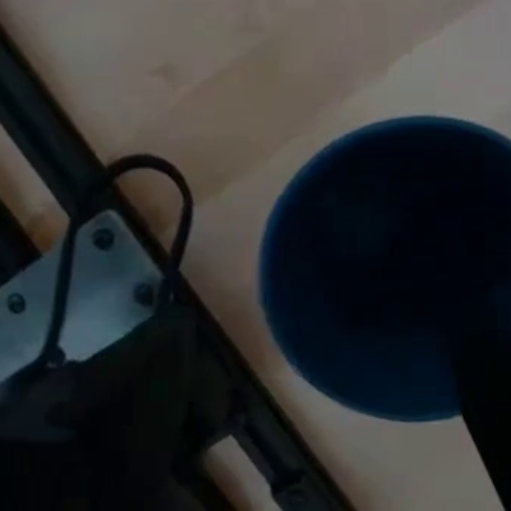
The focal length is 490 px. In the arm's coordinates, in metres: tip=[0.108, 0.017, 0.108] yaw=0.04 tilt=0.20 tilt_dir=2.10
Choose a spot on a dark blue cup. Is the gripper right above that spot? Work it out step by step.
Dark blue cup: pixel (422, 265)
Spot straight below the gripper: (317, 245)
Offset right in the picture ≈ 0.043 m
Offset up in the picture ≈ -0.008 m
Picture right, in the arm's axes = (cos(yaw), sin(yaw)) = (cos(0.04), sin(0.04)) = (0.999, 0.040)
Picture up, in the arm's axes = (-sin(yaw), cos(yaw)) = (-0.040, 0.999)
Move = offset right × picture right + offset up × picture up = 0.043 × (0.999, 0.040) + (-0.008) × (-0.040, 0.999) = (0.043, -0.006) m
Goal = tip + move = (0.108, 0.017) + (0.043, -0.006) = (0.151, 0.011) m
Length of the move = √(0.043² + (-0.006)²) = 0.043 m
Lined up (within 0.02 m)? 0.043 ≥ 0.02, so no
